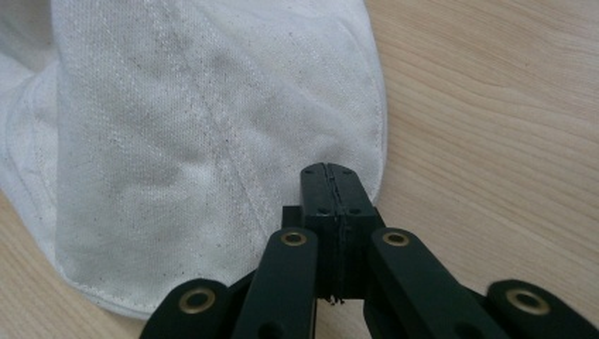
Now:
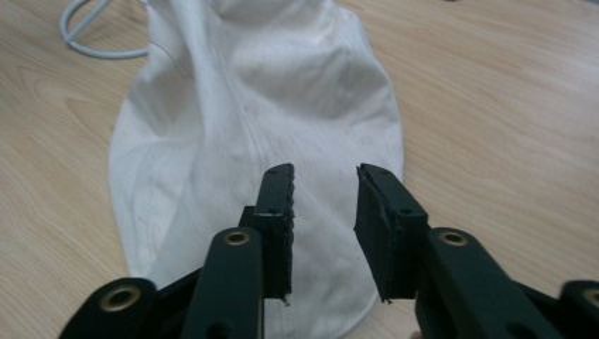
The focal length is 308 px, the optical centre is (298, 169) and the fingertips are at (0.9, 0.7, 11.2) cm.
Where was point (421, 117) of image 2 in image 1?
[416, 17]
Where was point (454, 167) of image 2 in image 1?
[457, 75]
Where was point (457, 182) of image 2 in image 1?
[460, 94]
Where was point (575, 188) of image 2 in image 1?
out of view
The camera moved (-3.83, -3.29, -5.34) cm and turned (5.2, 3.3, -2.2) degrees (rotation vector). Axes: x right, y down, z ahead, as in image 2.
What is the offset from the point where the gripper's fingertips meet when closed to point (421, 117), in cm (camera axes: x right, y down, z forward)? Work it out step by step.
In image 1: (416, 17)
Lens distortion: small
With the camera's turn undone = (416, 17) rotated by (-5.2, -3.3, 2.2) degrees = (397, 57)
Disparity in y = 57 - 117 = -60 px
Pixels from centre = 57 - 169 = -112 px
Depth = (focal length * move down - pixels from centre * move ahead) / disparity = (308 * (-3.29) - (-112) * (-5.34)) / (-60) = (-1013.32 - 598.08) / (-60) = -1611.4 / (-60) = 26.9 cm
Right of the camera = (x - centre x) * depth / focal length = (421 - 298) * 26.9 / 308 = 10.7 cm
Down from the camera = (y - centre y) * depth / focal length = (117 - 169) * 26.9 / 308 = -4.5 cm
From the fingertips = (right, down, depth) - fingertips = (10.7, -4.5, 26.9) - (0.9, 0.7, 11.2) = (9.8, -5.2, 15.7) cm
If I closed now, would that point be between the fingertips? no
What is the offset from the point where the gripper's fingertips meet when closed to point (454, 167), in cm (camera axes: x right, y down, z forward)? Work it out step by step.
In image 1: (457, 75)
Lens distortion: small
With the camera's turn undone = (457, 75) rotated by (-5.2, -3.3, 2.2) degrees = (435, 112)
Disparity in y = 112 - 167 = -55 px
Pixels from centre = 112 - 169 = -57 px
Depth = (focal length * move down - pixels from centre * move ahead) / disparity = (308 * (-3.29) - (-57) * (-5.34)) / (-55) = (-1013.32 - 304.38) / (-55) = -1317.7 / (-55) = 24.0 cm
Right of the camera = (x - centre x) * depth / focal length = (454 - 298) * 24.0 / 308 = 12.2 cm
Down from the camera = (y - centre y) * depth / focal length = (167 - 169) * 24.0 / 308 = -0.2 cm
From the fingertips = (right, down, depth) - fingertips = (12.2, -0.2, 24.0) - (0.9, 0.7, 11.2) = (11.3, -0.9, 12.8) cm
If I closed now, would that point be between the fingertips? no
